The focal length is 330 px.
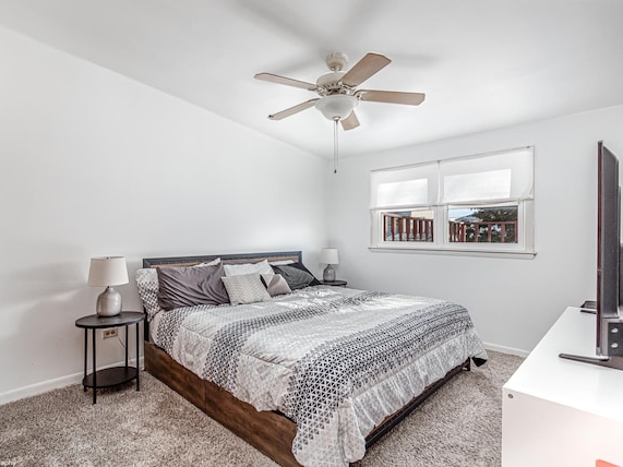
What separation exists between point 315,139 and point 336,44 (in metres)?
2.09

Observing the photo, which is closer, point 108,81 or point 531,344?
point 108,81

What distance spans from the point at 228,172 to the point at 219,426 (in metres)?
2.69

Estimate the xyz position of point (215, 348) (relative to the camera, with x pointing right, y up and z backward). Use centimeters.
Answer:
(-64, -77, -221)

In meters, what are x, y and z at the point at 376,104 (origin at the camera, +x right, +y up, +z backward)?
(0.64, 1.26, -3.24)

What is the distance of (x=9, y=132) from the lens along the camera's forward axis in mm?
2399

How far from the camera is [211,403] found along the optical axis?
7.33 feet

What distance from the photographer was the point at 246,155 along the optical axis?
413 cm

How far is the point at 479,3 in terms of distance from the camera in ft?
6.21

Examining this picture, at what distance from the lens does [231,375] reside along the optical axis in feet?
6.62

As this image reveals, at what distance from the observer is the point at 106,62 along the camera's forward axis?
2753 millimetres

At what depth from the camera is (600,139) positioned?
313 centimetres

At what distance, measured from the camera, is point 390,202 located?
15.5 ft

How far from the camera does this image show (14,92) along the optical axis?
243 centimetres

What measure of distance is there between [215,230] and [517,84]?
3233mm

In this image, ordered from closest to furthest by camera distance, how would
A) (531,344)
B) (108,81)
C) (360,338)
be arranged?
(360,338), (108,81), (531,344)

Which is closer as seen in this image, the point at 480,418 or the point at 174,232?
the point at 480,418

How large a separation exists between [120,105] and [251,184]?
5.40ft

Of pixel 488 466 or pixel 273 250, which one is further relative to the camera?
pixel 273 250

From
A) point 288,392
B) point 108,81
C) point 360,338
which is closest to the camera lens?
point 288,392

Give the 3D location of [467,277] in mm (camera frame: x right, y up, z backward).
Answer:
(1866, -528, -3958)

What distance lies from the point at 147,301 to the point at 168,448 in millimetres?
1337

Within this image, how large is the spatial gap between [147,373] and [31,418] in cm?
86
